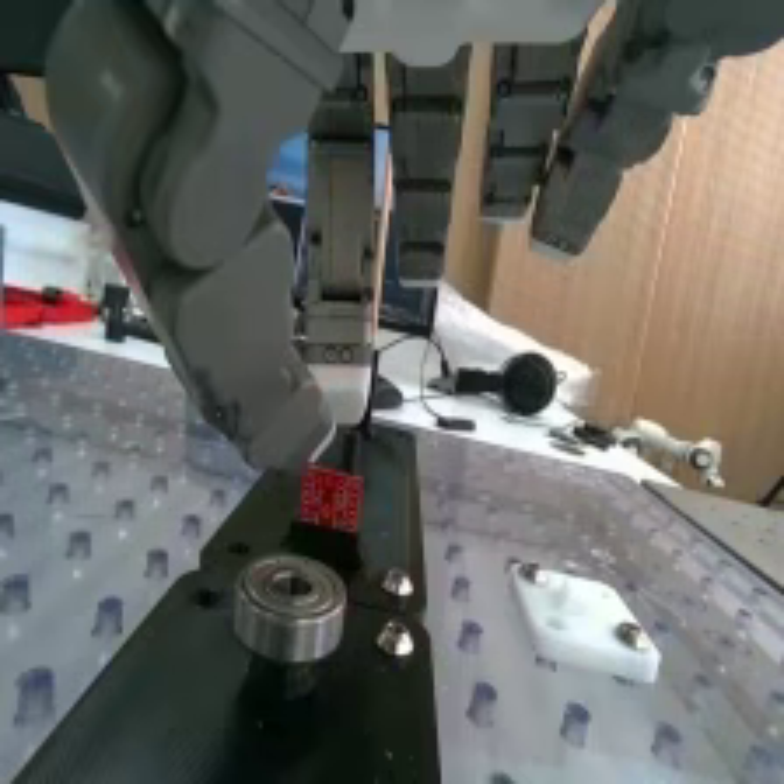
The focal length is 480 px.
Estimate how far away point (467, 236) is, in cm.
270.2
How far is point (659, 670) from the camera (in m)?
0.150
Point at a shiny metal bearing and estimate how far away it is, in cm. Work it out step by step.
Location: (288, 607)
Edge pixels: (236, 609), (344, 609)
Apparent size = 344 − 236 = 108 px
Real size ≈ 2.2 cm
Depth = focal length × real size / apparent size = 480 × 2.2 / 108 = 9.8 cm
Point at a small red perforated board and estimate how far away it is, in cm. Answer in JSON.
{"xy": [330, 498], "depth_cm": 15.6}
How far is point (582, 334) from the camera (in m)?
2.559
